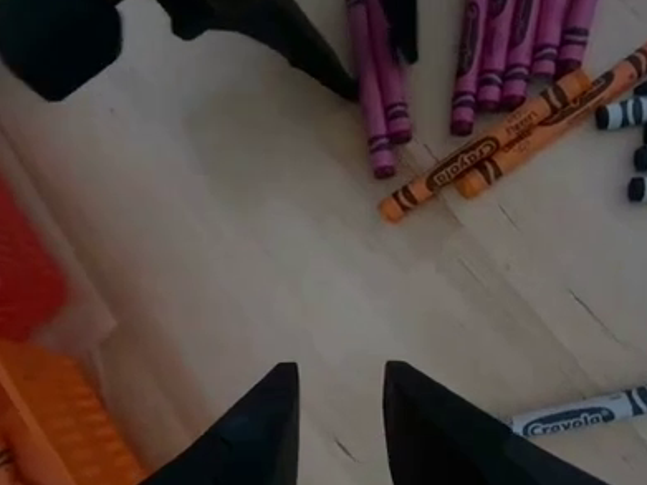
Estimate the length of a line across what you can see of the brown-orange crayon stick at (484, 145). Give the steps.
Real size ≈ 8.4 cm
Edge pixels: (383, 216), (586, 76)
Size in the image = sqrt((586 - 383)^2 + (216 - 76)^2) = 247 px
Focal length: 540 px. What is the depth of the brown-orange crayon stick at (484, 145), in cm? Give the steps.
Distance = focal length * real size / size in the image = 540 * 8.4 / 247 = 18.4 cm
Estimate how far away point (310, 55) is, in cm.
19.2
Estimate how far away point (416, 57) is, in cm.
20.5
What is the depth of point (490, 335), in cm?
19.7
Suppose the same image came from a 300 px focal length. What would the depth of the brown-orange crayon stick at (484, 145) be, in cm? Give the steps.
Distance = focal length * real size / size in the image = 300 * 8.4 / 247 = 10.2 cm
